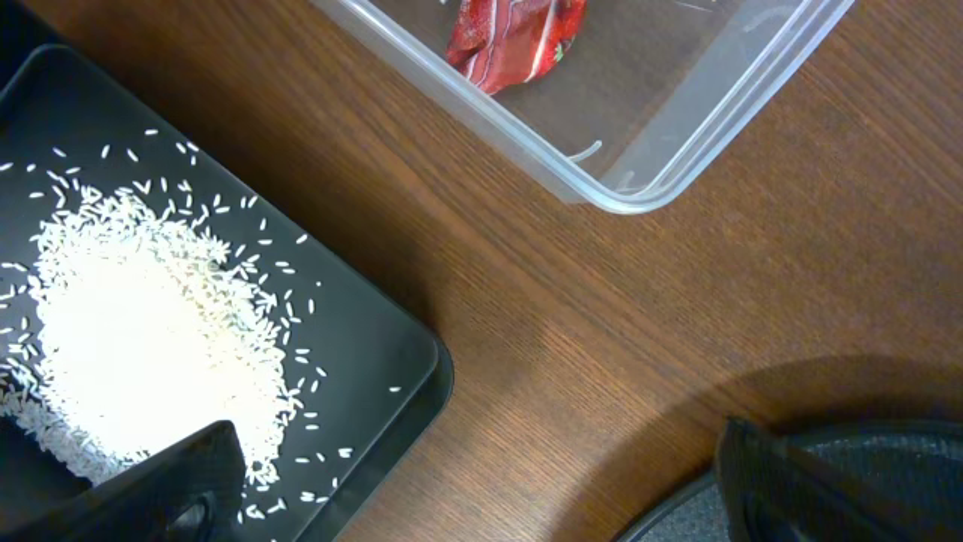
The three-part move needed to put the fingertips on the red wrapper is fourteen millimetres to the right, seventy-one millimetres up and one hundred sixty-nine millimetres forward.
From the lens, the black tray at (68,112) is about two hundred thirty-six millimetres away.
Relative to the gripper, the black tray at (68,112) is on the left.
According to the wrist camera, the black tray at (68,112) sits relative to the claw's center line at thirty-nine millimetres up.
